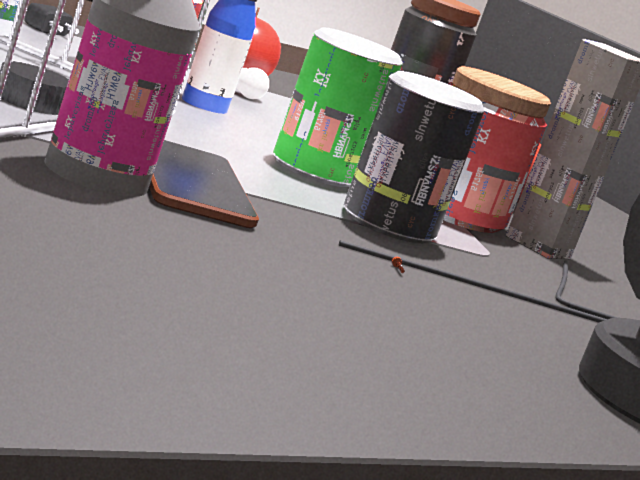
* **the cap seen at (24, 86) camera range:** 109 cm.
* **camera-to-phone seen at (200, 185) distance:** 102 cm.
* **depth reading for the spot at pixel (192, 202):** 98 cm.
* **the box seen at (576, 150) distance from viewpoint:** 120 cm.
* **the bulb seen at (253, 83) depth (from camera):** 140 cm.
* **estimated depth of the spot at pixel (375, 69):** 117 cm.
* **farther from viewpoint the spot at pixel (102, 18) vs the spot at pixel (274, 188):** The spot at pixel (274, 188).
* **estimated 3D distance, the box seen at (576, 150) to the cap seen at (24, 86):** 43 cm.
